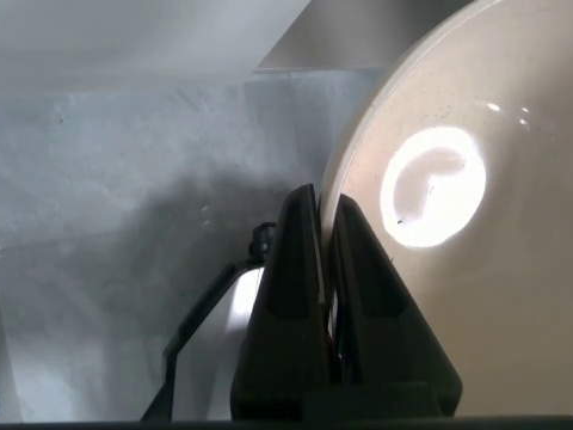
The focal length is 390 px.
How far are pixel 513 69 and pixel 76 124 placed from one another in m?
0.665

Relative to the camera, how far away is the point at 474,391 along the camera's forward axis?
148 millimetres

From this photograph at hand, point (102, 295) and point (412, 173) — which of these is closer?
point (412, 173)

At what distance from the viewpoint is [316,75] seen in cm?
77.1

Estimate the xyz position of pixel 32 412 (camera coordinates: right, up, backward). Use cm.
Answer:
(-44.0, -34.3, -66.7)

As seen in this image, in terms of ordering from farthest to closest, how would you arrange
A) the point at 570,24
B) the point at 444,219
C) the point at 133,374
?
the point at 133,374, the point at 444,219, the point at 570,24

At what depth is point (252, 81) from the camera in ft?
2.387

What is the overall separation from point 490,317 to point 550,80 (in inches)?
3.77

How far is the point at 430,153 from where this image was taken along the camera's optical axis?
152 millimetres

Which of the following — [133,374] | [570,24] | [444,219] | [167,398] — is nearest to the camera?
[570,24]

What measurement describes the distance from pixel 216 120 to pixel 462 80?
0.624 m

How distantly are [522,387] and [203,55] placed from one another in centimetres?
44.4

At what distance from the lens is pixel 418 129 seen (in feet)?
0.470

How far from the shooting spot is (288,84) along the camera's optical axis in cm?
75.2

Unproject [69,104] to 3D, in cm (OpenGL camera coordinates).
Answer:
(-35.1, 17.9, -63.1)

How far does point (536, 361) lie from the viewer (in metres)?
0.153

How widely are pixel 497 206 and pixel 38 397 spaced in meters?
0.791

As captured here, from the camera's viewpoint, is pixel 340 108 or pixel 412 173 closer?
pixel 412 173

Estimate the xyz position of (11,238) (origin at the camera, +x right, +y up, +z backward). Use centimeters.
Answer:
(-44.1, -3.7, -62.2)

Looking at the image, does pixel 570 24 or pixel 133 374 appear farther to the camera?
pixel 133 374

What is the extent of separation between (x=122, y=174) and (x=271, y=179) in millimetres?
269

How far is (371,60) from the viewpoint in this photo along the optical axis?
67.9cm

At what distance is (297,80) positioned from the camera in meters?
0.758
